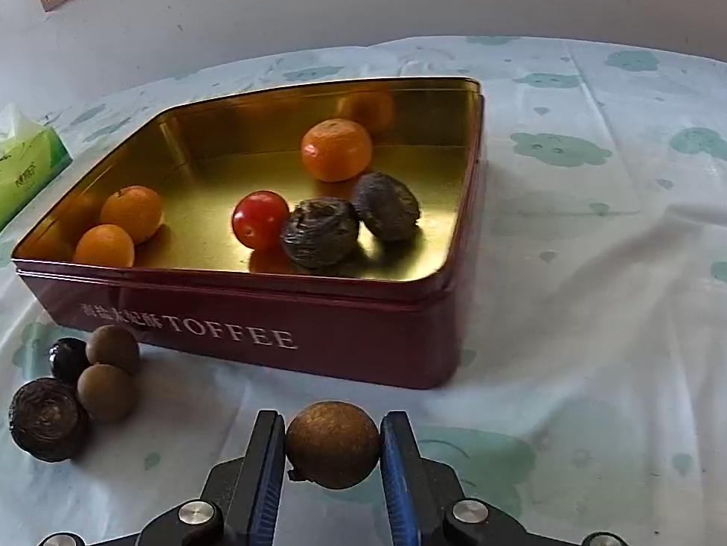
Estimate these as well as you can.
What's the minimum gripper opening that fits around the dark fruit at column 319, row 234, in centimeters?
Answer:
Roughly 3.8 cm.
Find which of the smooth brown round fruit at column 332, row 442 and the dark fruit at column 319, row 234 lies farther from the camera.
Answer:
The dark fruit.
